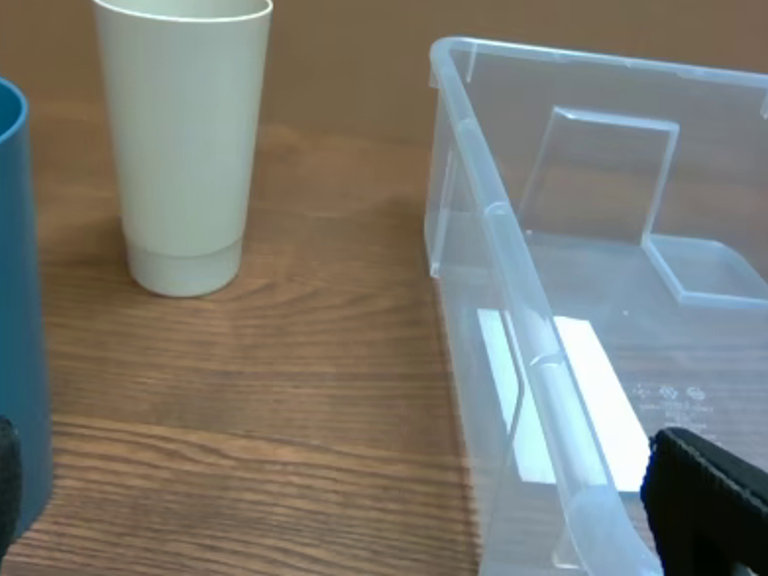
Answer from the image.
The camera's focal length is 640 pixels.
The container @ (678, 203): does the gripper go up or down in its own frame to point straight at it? The gripper should go down.
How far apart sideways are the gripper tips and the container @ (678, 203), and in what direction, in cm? Around 24.1 cm to the right.
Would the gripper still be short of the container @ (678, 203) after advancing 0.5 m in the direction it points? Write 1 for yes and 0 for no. 0
